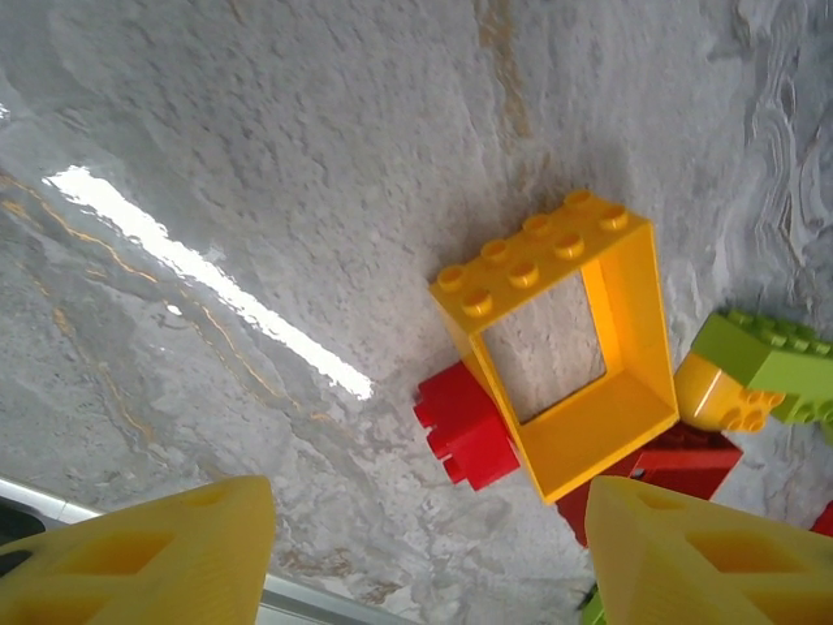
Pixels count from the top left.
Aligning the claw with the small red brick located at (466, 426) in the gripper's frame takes 12 mm to the right and 35 mm down.
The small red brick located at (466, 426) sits 78 mm from the gripper's fingertips.
